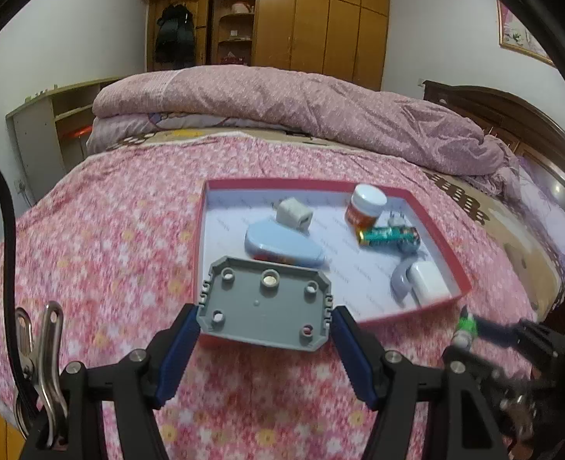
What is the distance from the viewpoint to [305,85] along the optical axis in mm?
679

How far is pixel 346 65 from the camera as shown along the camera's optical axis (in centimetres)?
230.4

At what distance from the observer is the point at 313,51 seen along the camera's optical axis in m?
2.165

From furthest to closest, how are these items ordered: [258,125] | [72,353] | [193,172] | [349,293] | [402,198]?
[258,125] > [193,172] > [402,198] > [349,293] > [72,353]

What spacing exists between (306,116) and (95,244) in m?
0.642

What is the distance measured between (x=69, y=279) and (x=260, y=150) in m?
0.382

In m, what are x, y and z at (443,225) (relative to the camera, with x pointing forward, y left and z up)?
(0.308, -0.252, 0.012)

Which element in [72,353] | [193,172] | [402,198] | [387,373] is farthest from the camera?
[193,172]

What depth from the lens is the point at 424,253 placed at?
0.240 metres

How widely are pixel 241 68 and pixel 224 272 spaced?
81.0cm

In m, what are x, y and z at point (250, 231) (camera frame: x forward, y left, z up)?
(0.223, 0.030, -0.002)

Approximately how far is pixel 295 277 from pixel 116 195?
0.290m

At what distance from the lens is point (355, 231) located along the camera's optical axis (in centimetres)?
26.7

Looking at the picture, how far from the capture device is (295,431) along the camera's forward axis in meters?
0.120

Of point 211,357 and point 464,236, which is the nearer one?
point 211,357

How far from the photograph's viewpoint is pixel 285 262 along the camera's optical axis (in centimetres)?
21.1

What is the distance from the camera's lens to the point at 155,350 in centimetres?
7.1

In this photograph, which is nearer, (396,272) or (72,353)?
(72,353)

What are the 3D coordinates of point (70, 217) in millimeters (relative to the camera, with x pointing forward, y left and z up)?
(228, 288, 25)

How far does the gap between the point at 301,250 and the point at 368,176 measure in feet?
0.967

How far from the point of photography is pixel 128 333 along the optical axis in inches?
5.73

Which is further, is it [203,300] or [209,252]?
[209,252]

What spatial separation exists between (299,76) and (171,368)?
0.883 meters
